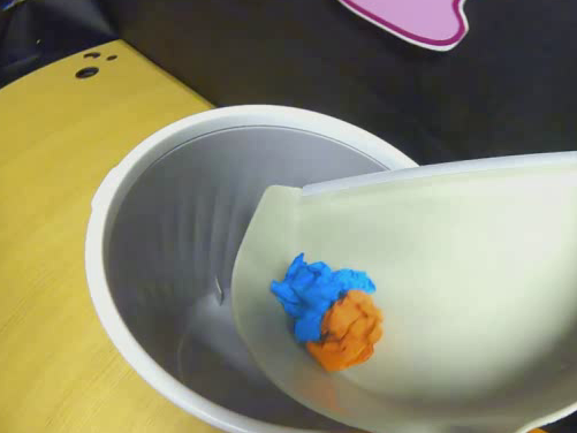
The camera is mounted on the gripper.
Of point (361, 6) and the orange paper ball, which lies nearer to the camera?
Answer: The orange paper ball.
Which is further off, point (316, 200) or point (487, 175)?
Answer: Point (316, 200).
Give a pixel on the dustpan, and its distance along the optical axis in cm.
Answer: (496, 286), 13.9 centimetres
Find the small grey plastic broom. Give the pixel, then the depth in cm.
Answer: No small grey plastic broom in this image.
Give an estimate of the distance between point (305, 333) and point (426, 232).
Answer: 8.0 centimetres.
